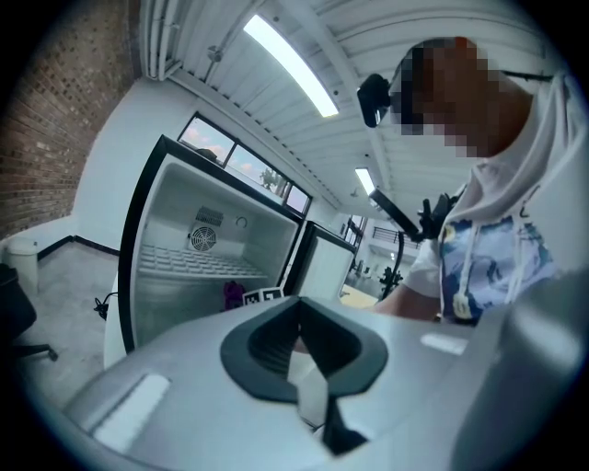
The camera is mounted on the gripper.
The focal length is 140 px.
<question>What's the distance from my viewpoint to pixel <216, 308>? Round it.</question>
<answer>Roughly 0.5 m.</answer>
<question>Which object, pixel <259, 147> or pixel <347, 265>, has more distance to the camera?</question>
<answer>Farther: pixel <259, 147></answer>
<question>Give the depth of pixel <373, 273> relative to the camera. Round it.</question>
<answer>Around 3.7 m.</answer>
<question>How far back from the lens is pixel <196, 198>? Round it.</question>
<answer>That's 0.3 m.</answer>
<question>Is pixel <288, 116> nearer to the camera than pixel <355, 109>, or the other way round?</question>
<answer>Pixel <355, 109>.</answer>
